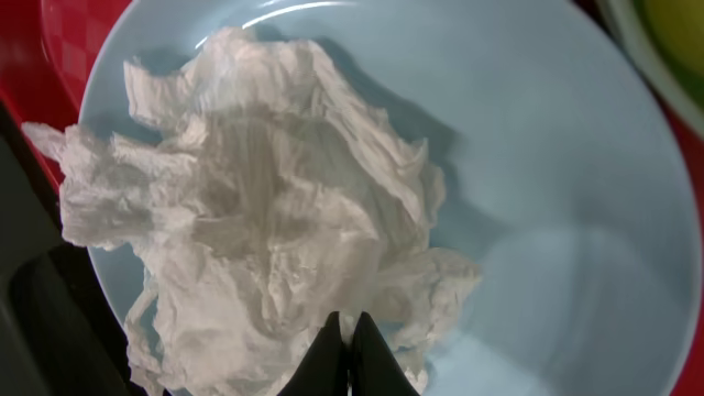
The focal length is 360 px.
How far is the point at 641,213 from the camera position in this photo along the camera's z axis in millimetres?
80

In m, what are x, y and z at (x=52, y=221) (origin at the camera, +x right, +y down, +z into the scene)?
(-0.148, 0.012, 0.176)

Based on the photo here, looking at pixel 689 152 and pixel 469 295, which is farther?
pixel 469 295

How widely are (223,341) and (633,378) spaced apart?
0.386 ft

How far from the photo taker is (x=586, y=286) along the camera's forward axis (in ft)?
0.312

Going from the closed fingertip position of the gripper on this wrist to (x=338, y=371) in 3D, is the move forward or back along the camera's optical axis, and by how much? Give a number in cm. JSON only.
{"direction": "back", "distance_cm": 3.1}

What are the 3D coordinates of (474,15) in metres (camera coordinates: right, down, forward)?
(0.029, -0.042, 0.083)

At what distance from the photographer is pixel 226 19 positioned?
104mm

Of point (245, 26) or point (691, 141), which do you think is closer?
point (691, 141)

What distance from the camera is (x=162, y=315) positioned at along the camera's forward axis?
133 mm

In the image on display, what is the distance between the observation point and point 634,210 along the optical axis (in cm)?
8.1

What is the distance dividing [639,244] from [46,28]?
0.208 metres

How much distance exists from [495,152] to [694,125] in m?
0.042

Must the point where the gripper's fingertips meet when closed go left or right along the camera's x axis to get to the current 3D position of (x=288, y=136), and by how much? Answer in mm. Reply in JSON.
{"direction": "left", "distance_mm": 18}

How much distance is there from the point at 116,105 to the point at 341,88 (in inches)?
2.92

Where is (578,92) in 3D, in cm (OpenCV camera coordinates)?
(5.1, -2.3, 7.9)

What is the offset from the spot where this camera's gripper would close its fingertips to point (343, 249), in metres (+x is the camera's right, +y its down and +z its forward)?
(-0.001, -0.020, 0.007)

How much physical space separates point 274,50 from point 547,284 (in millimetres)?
103

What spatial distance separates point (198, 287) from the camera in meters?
0.118

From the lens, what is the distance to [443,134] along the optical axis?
102 millimetres

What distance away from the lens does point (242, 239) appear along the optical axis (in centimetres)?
11.3

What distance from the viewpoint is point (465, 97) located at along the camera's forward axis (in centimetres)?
9.5

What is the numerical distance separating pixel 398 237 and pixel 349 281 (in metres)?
0.019

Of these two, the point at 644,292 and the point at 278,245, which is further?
the point at 278,245

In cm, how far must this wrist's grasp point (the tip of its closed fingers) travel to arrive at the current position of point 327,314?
0.9
